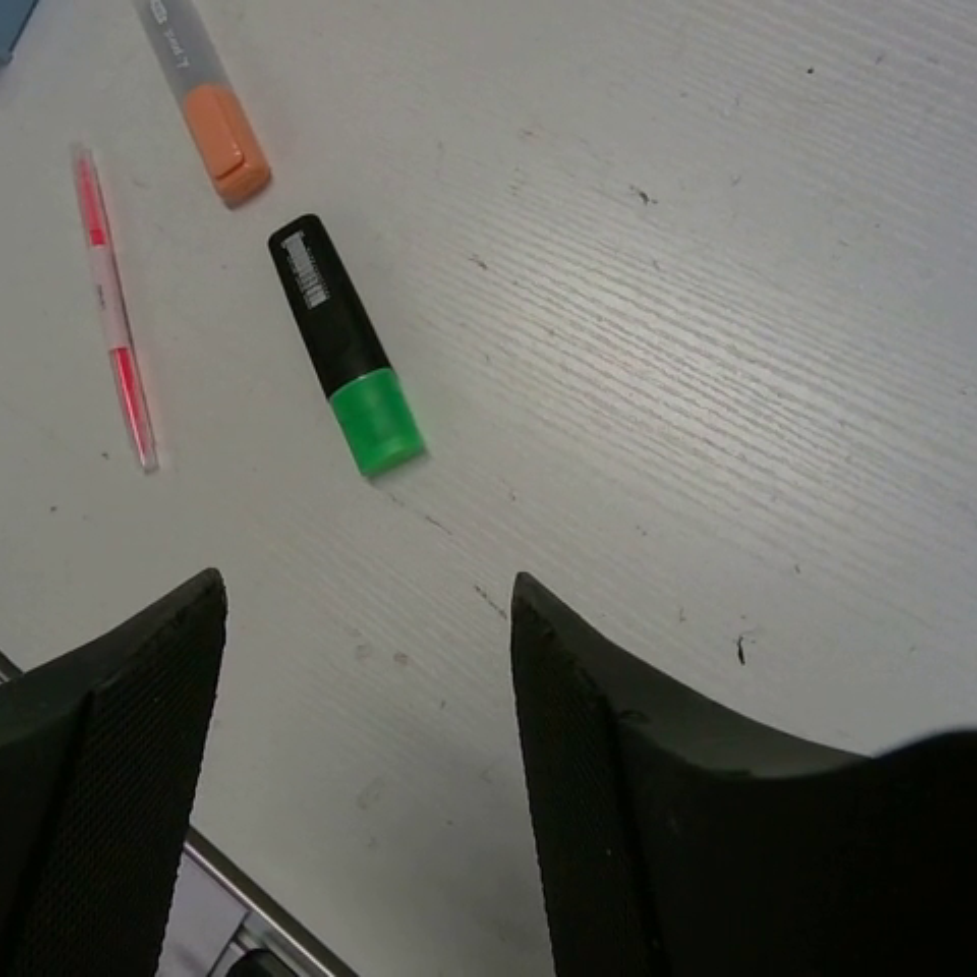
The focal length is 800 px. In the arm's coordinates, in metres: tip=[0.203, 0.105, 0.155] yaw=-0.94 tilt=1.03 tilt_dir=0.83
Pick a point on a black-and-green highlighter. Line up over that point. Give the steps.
Black-and-green highlighter: pixel (342, 349)
Where the gripper would land: (504, 590)
Gap right in the image ≈ -0.056 m
Gap up in the image ≈ 0.088 m
Image right, in the arm's axes = (cos(yaw), sin(yaw)) = (cos(-0.94), sin(-0.94)) = (0.590, -0.808)
Image up, in the arm's axes = (-sin(yaw), cos(yaw)) = (0.808, 0.590)
Move = gap right × image right + gap up × image up = -0.056 × (0.590, -0.808) + 0.088 × (0.808, 0.590) = (0.038, 0.097) m
Goal = tip + move = (0.203, 0.105) + (0.038, 0.097) = (0.241, 0.202) m
Distance to move = √(0.038² + 0.097²) = 0.104 m
Lined up to begin with (within 0.02 m)? 0.104 ≥ 0.02, so no
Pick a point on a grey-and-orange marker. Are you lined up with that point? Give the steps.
Grey-and-orange marker: pixel (200, 100)
Where the gripper would land: (504, 590)
Gap right in the image ≈ -0.119 m
Gap up in the image ≈ 0.197 m
Image right, in the arm's axes = (cos(yaw), sin(yaw)) = (cos(-0.94), sin(-0.94)) = (0.590, -0.808)
Image up, in the arm's axes = (-sin(yaw), cos(yaw)) = (0.808, 0.590)
Move = gap right × image right + gap up × image up = -0.119 × (0.590, -0.808) + 0.197 × (0.808, 0.590) = (0.089, 0.212) m
Goal = tip + move = (0.203, 0.105) + (0.089, 0.212) = (0.292, 0.317) m
Distance to move = √(0.089² + 0.212²) = 0.230 m
Lined up (within 0.02 m)? 0.230 ≥ 0.02, so no
